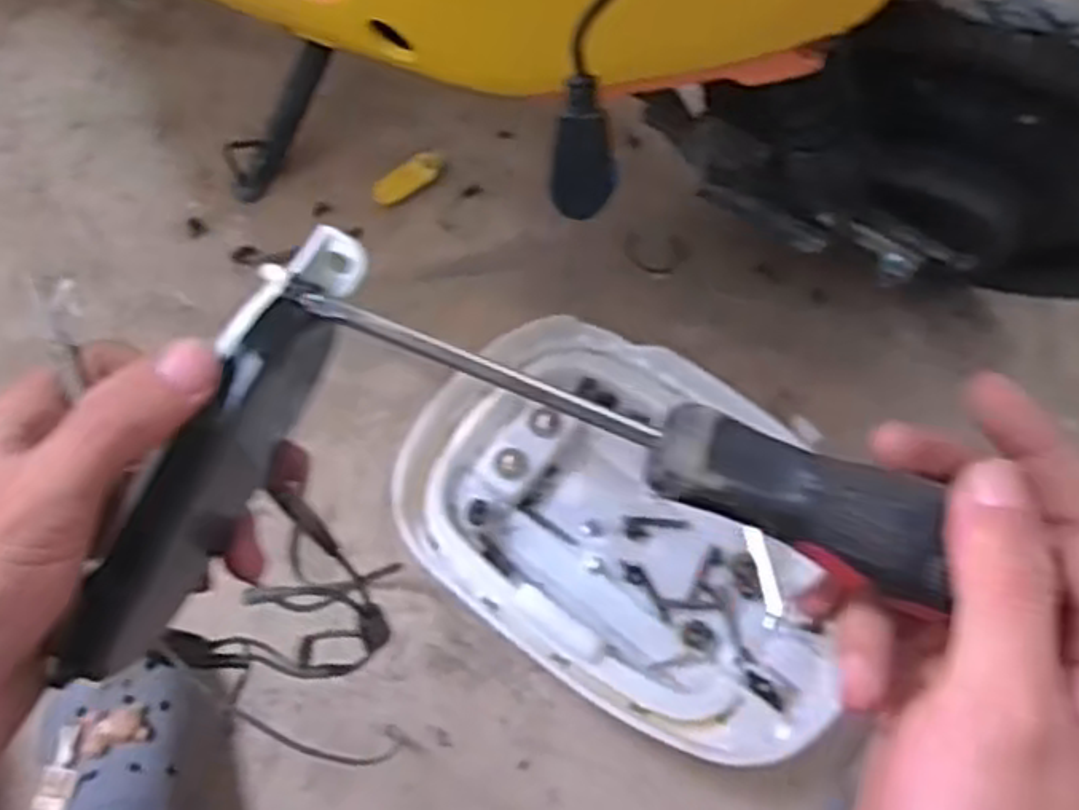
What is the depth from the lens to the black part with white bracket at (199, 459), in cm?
29.6
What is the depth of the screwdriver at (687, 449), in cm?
27.6
